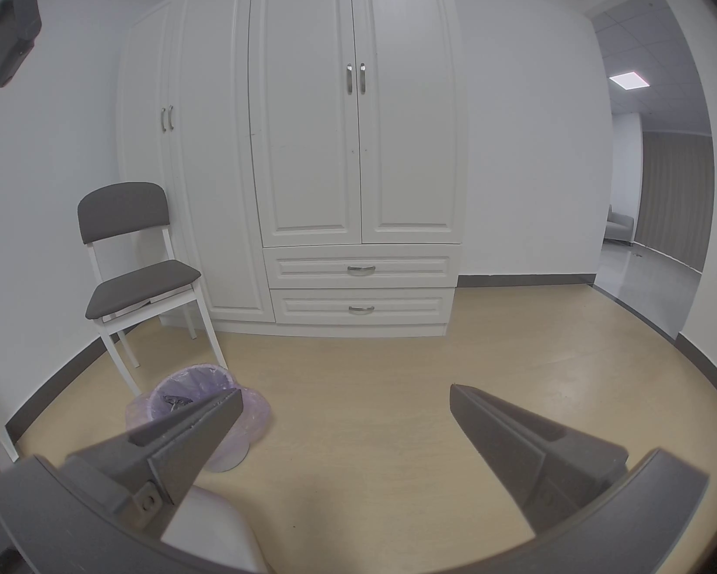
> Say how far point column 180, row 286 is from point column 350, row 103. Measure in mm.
832mm.
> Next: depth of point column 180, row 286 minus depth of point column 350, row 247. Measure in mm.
-278mm.
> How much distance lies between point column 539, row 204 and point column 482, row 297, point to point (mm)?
768mm.
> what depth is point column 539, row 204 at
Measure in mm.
1260mm.
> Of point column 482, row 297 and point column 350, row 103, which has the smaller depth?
Point column 350, row 103.
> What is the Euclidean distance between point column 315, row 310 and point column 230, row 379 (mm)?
524mm.
